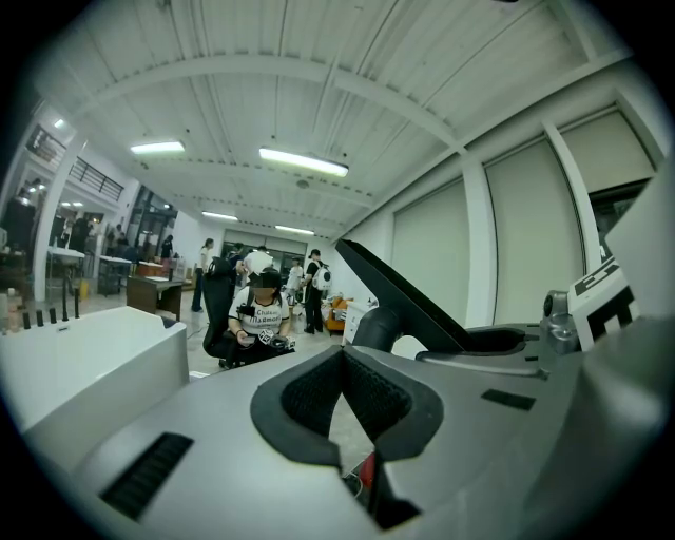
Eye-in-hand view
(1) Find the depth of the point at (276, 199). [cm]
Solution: Around 369.8 cm
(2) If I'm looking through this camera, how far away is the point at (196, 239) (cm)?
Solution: Around 422.3 cm
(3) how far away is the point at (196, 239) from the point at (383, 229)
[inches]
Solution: Around 226.7 in
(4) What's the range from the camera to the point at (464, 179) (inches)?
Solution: Around 54.5 in
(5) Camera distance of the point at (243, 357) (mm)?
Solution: Around 1019 mm
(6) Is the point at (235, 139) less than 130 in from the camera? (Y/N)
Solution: Y
